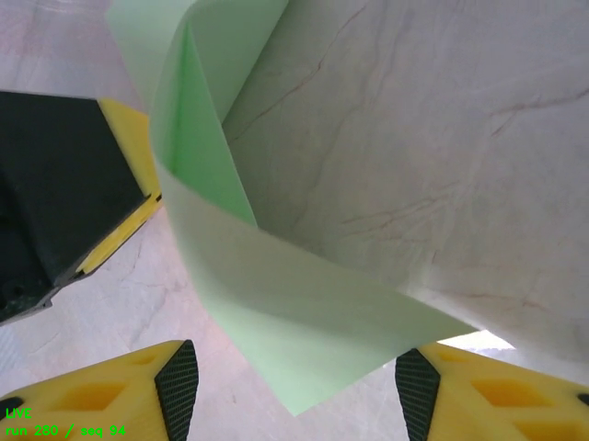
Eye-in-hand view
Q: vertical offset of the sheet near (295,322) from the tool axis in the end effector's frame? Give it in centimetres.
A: 0.8 cm up
